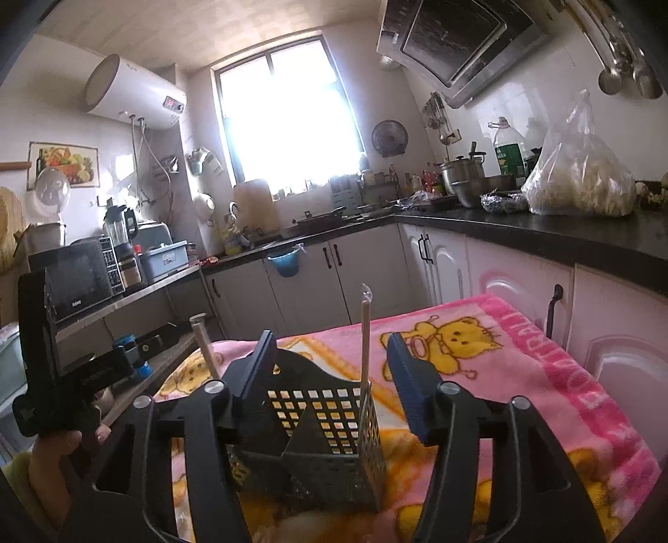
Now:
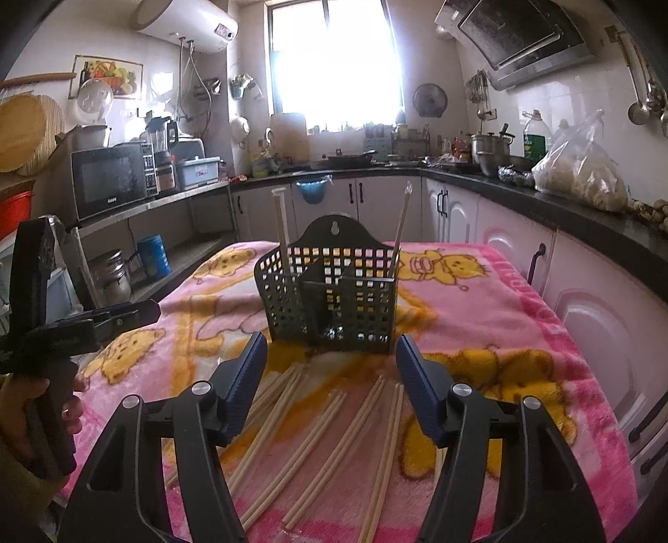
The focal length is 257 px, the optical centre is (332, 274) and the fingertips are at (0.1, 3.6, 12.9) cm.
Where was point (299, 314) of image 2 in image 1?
[253, 475]
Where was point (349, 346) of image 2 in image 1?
[324, 504]
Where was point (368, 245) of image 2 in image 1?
[324, 385]
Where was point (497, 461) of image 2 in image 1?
out of view
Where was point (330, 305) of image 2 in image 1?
[289, 468]
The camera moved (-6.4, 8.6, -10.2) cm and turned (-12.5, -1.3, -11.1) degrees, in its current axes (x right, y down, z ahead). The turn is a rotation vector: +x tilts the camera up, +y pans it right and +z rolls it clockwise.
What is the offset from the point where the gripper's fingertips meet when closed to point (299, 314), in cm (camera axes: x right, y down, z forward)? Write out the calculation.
Match in image 1: (253, 475)
Lens distortion: too large to triangulate
Depth ≈ 32.8 cm
Right of the camera = (x - centre x) · depth / focal length = (299 - 332) · 32.8 / 257 = -4.2 cm
Down from the camera = (y - centre y) · depth / focal length = (314 - 274) · 32.8 / 257 = 5.1 cm
From the fingertips = (right, down, depth) - fingertips = (-4.2, 5.1, 32.8) - (0.1, 3.6, 12.9) = (-4.3, 1.5, 19.9) cm
Between the fingers? no
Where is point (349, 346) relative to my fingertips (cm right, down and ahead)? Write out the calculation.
Match in image 1: (324, 504)
Lens distortion: too large to triangulate
Depth ≈ 32.1 cm
Right of the camera ≈ 2.1 cm
Down from the camera ≈ 9.2 cm
From the fingertips = (right, down, depth) - fingertips = (2.1, 9.2, 32.1) - (0.1, 3.6, 12.9) = (2.0, 5.6, 19.2) cm
Between the fingers? no
